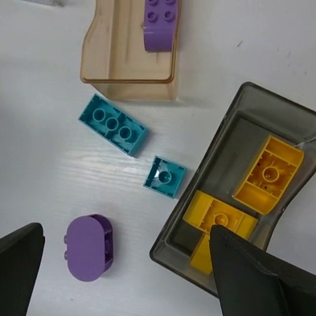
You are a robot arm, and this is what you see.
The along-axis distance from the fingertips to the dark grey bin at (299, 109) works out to 0.116 m.
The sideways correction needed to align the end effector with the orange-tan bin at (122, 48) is 0.011 m to the left.
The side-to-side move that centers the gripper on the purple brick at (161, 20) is 0.026 m to the right.
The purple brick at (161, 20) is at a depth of 0.294 m.
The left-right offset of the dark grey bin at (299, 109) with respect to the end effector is 0.126 m to the right.
